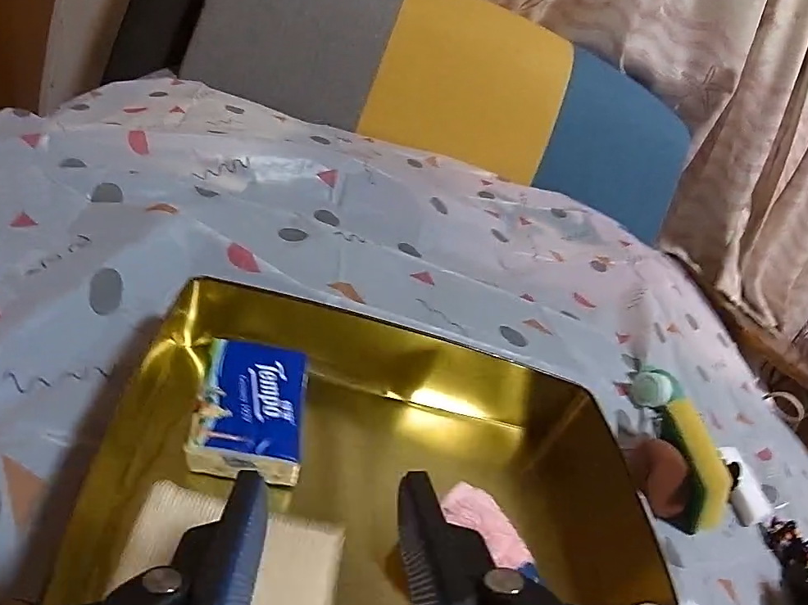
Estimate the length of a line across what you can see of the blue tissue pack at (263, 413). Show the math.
Physical size: about 5.1 cm
Endpoints: (199, 403), (302, 419)
Size in pixels = sqrt((302 - 199)^2 + (419 - 403)^2) = 104 px
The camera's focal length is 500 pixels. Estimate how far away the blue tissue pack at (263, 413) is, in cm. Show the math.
Depth = focal length * physical size / size in pixels = 500 * 5.1 / 104 = 24.5 cm
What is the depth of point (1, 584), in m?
0.154
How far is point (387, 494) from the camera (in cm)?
26.6
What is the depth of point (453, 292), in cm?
48.4
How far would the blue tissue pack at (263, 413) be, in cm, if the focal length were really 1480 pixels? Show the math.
Depth = focal length * physical size / size in pixels = 1480 * 5.1 / 104 = 72.6 cm
